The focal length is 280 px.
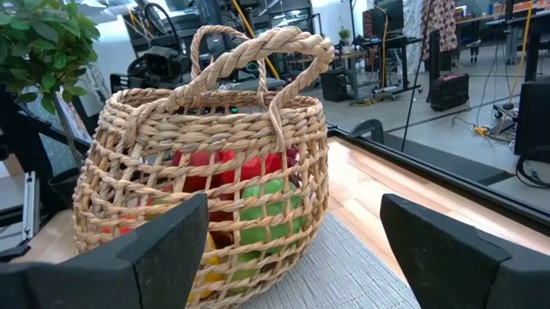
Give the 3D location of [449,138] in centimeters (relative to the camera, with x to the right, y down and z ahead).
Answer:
(172.9, -17.0, 269.0)

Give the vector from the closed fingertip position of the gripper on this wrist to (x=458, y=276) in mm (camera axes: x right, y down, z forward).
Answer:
(36, 12, -40)

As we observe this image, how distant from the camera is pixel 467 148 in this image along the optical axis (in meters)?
2.412

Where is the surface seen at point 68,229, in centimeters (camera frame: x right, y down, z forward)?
(-41.4, 14.9, 55.6)

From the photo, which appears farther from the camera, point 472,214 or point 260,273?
point 472,214

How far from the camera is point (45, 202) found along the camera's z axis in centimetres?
62.0

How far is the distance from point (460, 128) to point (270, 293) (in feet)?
10.775

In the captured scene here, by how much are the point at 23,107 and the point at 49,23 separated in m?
0.237

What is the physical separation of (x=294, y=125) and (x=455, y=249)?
0.674ft

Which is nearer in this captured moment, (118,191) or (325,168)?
(118,191)

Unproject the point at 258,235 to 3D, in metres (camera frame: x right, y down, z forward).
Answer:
(-0.013, 0.073, 0.253)

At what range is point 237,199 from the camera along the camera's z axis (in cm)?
24.1

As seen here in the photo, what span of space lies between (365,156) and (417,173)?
134mm

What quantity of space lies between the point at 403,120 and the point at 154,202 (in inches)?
146.31

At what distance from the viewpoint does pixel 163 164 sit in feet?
0.794

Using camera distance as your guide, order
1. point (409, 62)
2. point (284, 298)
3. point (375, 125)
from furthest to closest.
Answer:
point (409, 62), point (375, 125), point (284, 298)

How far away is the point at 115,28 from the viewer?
4.823 metres

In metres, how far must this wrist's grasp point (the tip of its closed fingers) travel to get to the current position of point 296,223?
0.169

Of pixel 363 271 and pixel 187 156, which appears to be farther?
pixel 363 271

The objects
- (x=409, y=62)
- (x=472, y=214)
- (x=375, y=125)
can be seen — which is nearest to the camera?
(x=472, y=214)

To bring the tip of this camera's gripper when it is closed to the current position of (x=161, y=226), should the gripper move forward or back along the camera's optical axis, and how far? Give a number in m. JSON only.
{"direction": "back", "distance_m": 0.035}

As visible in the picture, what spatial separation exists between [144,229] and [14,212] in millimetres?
849

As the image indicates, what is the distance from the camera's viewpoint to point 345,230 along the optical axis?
39.0cm

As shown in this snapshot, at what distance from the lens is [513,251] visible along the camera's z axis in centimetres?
6.2

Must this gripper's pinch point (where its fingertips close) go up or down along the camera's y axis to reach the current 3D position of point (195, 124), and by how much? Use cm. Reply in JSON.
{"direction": "up", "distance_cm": 4.5}

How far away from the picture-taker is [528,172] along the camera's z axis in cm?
186.9

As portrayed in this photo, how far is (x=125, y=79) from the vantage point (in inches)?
20.68
